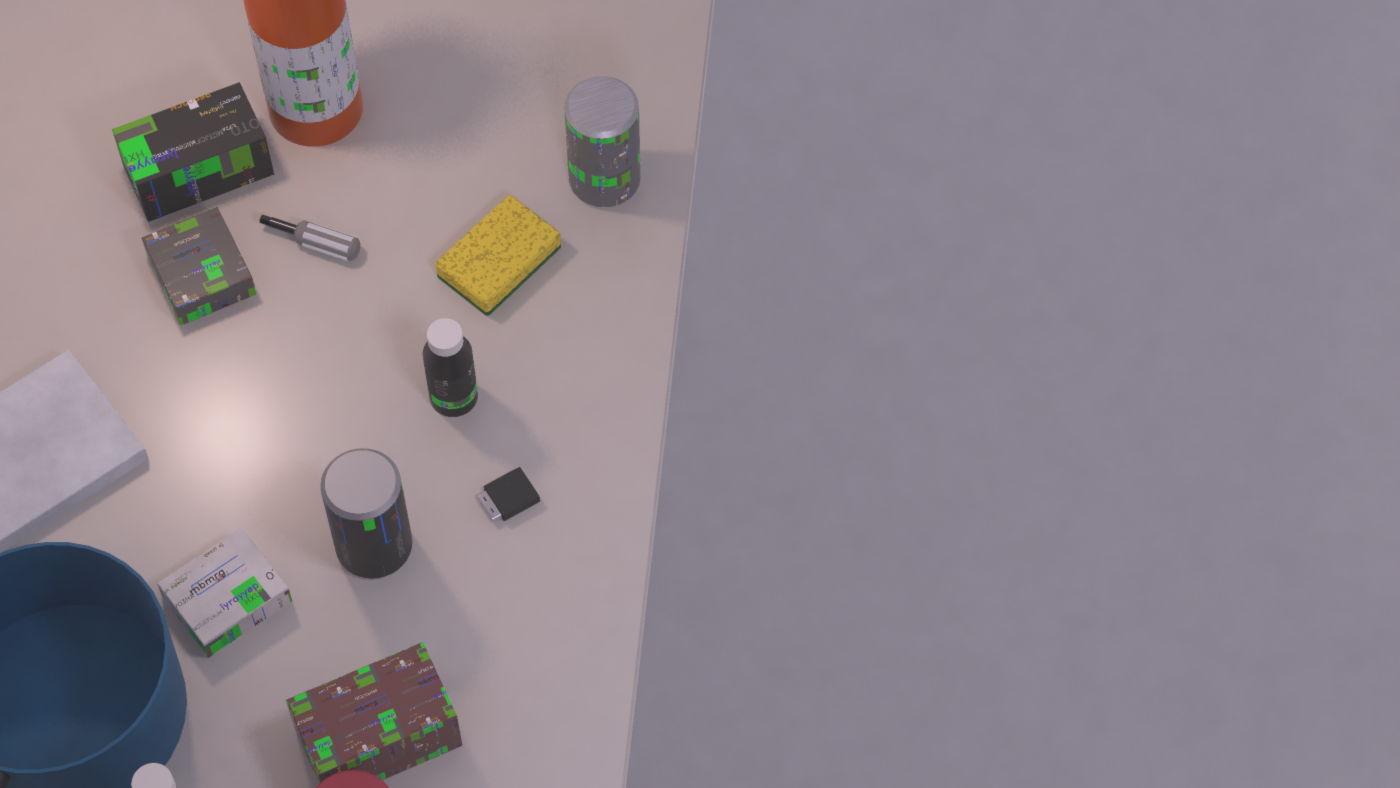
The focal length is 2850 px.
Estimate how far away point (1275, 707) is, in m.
3.335
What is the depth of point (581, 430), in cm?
249.9
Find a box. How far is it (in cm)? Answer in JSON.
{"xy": [224, 592], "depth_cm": 239.1}
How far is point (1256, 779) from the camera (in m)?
3.292
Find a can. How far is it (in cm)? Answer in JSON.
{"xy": [367, 513], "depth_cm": 232.4}
